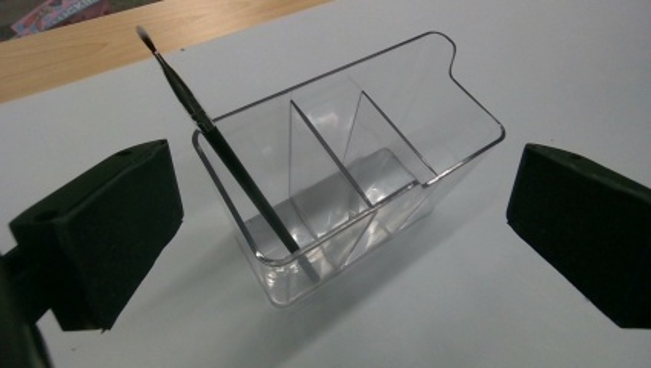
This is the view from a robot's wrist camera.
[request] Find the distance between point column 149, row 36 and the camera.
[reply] ~0.316 metres
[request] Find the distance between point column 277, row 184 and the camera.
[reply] ~0.190 metres
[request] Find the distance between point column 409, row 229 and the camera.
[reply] ~0.223 metres
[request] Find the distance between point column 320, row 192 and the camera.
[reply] ~0.225 metres
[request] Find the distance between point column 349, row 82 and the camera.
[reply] ~0.154 metres
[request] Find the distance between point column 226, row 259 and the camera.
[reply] ~0.202 metres
